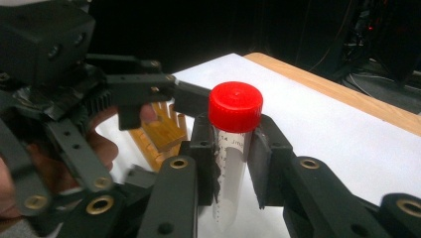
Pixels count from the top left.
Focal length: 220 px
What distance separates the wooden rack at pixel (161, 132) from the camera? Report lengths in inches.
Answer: It's roughly 9.6 in from the lens.
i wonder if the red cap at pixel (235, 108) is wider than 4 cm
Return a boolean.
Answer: false
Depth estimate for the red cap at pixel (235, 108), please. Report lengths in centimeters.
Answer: That's 6.7 cm.
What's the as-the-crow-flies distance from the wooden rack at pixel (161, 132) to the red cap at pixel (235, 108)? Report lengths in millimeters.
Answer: That's roughly 189 mm.
